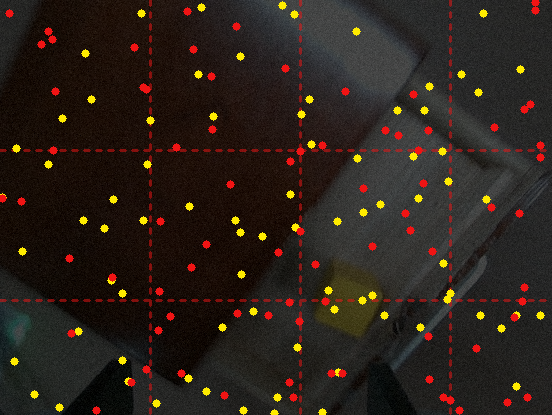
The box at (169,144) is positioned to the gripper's left.
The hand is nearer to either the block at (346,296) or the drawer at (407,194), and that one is the block.
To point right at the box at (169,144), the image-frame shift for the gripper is up.
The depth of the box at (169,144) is 12 inches.
